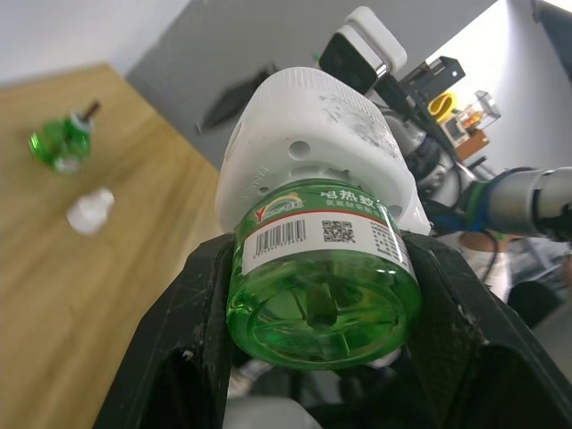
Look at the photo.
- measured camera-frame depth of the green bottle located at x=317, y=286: 6.6 cm.
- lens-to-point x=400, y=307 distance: 7.0 cm.
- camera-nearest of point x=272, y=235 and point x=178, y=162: Point x=272, y=235.
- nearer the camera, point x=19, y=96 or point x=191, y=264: Point x=191, y=264.
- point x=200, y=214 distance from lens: 49.5 cm.
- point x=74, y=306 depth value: 28.1 cm.
